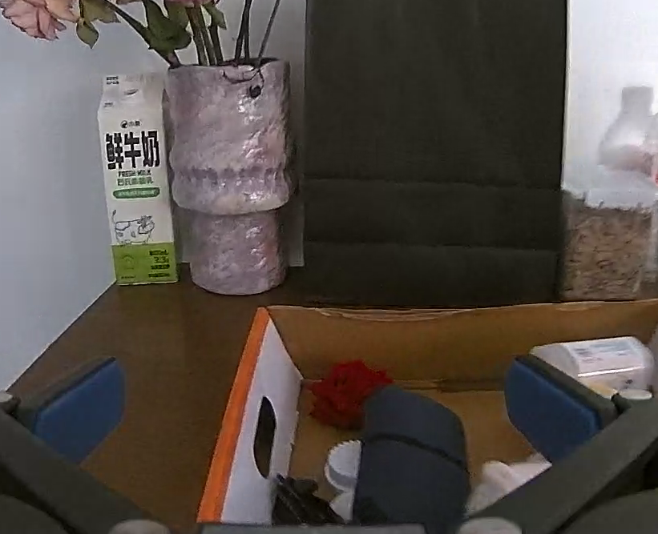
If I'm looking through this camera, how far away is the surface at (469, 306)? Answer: 23.5in
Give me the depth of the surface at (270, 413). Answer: 14.7in
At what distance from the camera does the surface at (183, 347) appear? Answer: 20.7in
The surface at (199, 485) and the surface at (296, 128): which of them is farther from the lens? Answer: the surface at (296, 128)
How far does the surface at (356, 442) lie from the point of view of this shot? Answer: 14.8in
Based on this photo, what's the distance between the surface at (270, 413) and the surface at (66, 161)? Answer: 20.1in
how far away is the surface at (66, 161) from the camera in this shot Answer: 28.2in
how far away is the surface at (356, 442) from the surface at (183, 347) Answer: 8.4in
